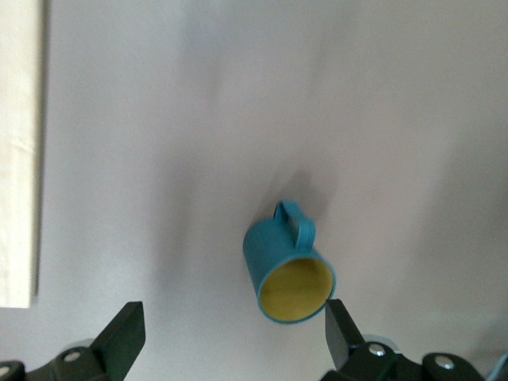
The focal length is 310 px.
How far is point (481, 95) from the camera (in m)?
0.38
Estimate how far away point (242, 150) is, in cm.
34.0
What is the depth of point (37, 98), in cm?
27.4
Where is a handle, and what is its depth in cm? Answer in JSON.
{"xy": [288, 212], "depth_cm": 31.9}
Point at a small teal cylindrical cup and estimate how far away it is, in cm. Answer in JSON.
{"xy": [275, 261], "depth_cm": 28.4}
